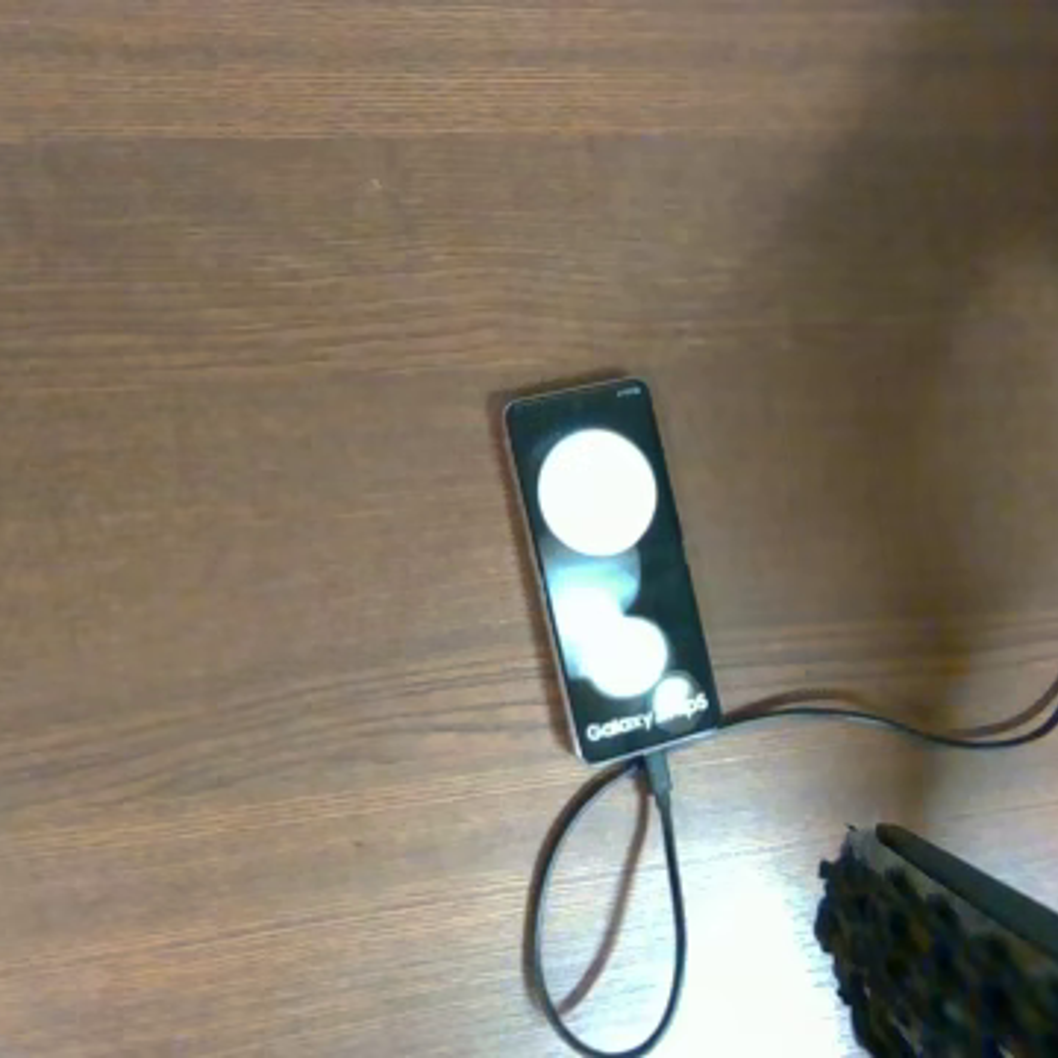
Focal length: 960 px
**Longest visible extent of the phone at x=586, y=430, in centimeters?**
~16.6 cm

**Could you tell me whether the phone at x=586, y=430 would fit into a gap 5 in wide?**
yes

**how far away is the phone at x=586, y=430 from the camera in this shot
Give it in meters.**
~0.429 m

